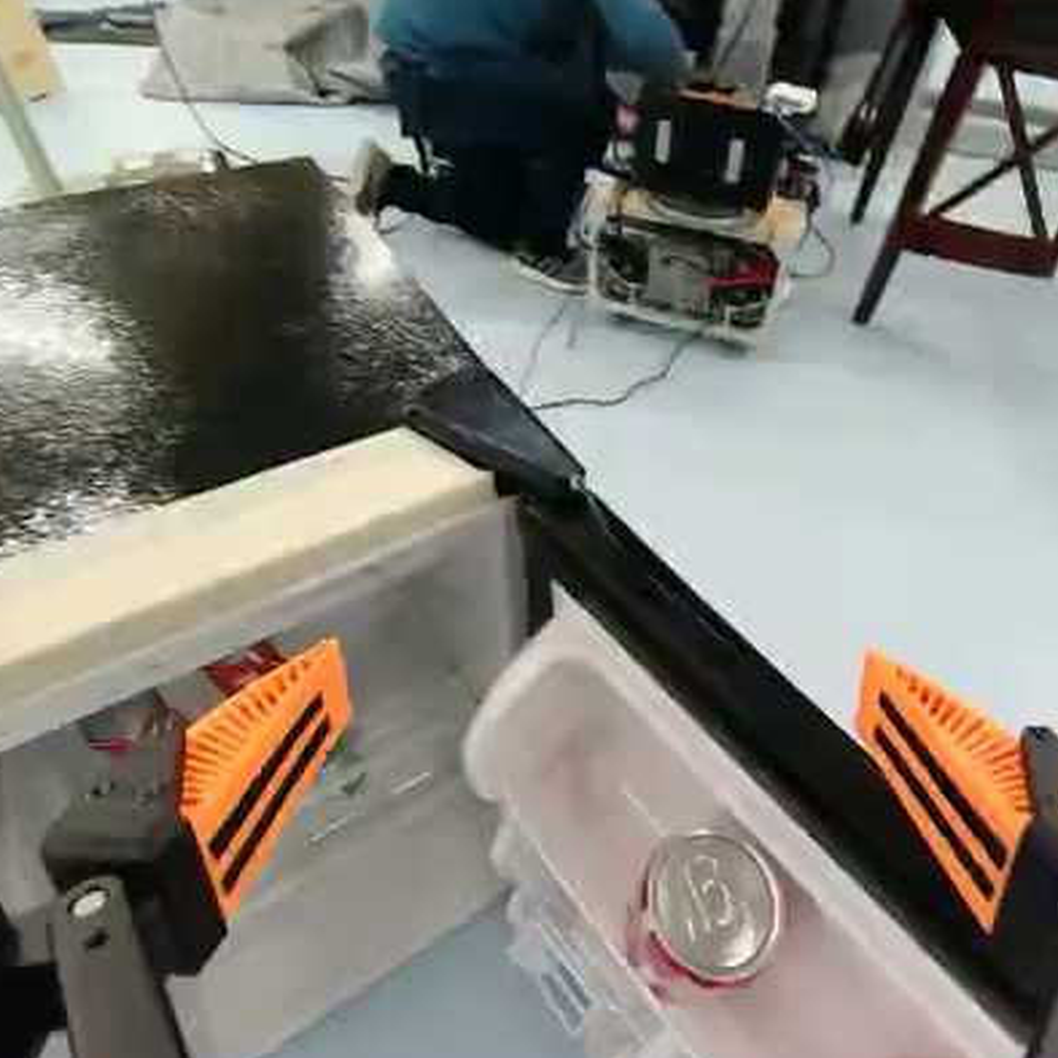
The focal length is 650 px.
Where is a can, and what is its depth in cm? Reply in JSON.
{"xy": [712, 911], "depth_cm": 25.0}
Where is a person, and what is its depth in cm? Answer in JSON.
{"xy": [518, 49], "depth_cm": 150.1}
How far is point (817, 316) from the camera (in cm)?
194.3
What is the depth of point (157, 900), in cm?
10.7
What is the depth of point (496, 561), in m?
0.331
